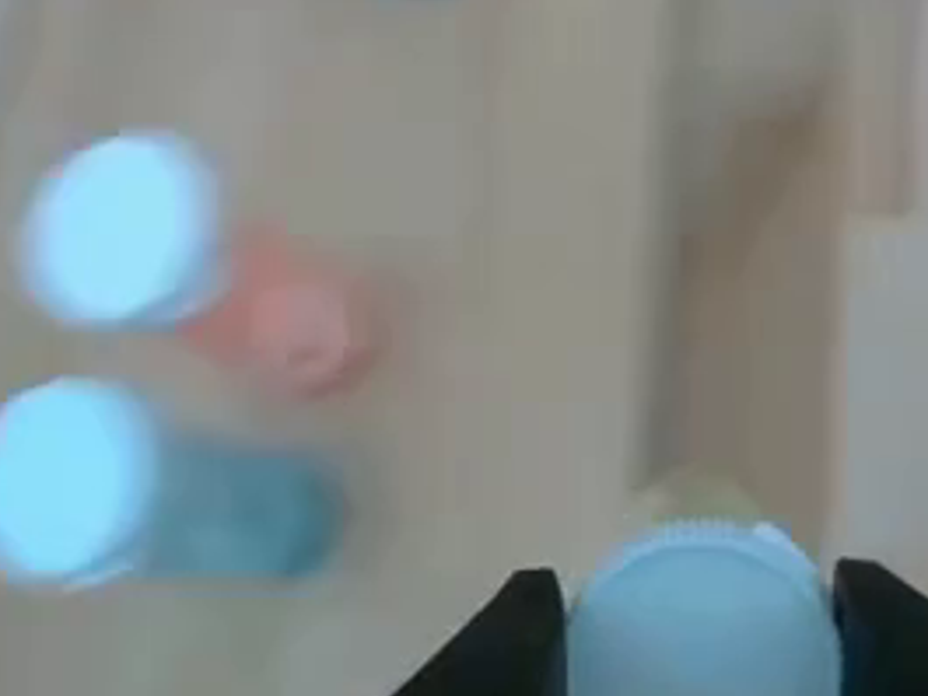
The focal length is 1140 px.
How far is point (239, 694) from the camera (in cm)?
20.2
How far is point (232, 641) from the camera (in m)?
0.203
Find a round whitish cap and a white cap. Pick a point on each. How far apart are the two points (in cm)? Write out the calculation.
Round whitish cap: at (120, 229), depth ≈ 15.4 cm
White cap: at (702, 638), depth ≈ 9.8 cm
Gap across the image ≈ 8.6 cm
Depth gap = 15.4 - 9.8 = 5.6 cm
Distance = √(gap across the image² + depth gap²) = √(8.6² + 5.6²) = 10.3 cm
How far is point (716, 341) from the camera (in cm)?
34.4
